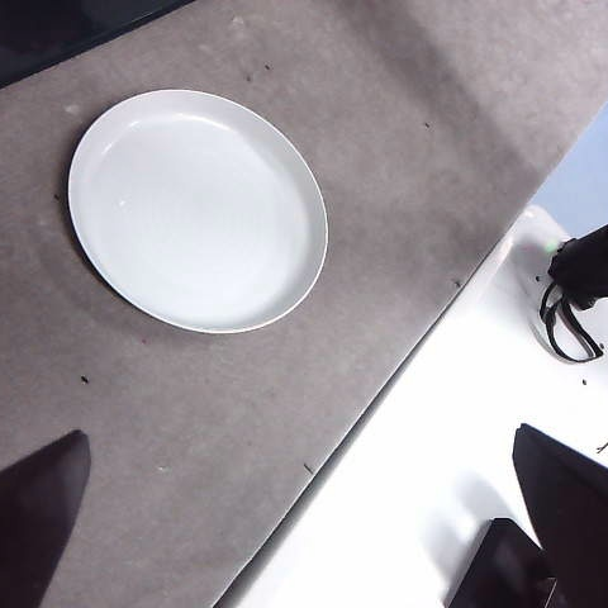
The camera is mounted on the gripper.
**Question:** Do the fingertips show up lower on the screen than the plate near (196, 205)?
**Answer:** yep

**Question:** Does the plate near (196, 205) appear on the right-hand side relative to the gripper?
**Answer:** nope

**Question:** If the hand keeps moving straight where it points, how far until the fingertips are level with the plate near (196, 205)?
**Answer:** 314 mm

